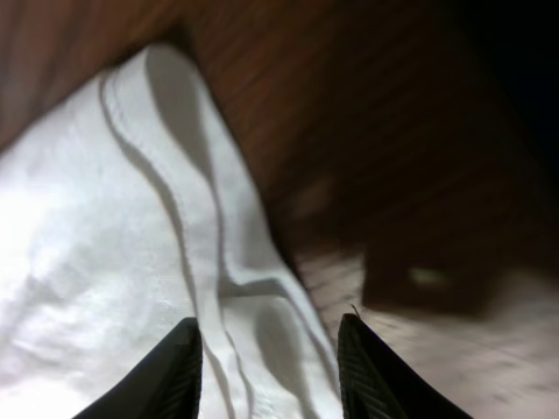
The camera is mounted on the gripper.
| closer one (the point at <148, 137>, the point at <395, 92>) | point at <395, 92> |
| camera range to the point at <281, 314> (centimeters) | 11.7 |
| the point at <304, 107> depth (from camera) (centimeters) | 9.7 |
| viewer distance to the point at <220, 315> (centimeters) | 12.7 |
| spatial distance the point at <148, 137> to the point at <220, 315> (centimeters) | 6.3 |
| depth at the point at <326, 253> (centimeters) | 10.6 |
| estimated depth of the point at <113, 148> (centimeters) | 12.5 |
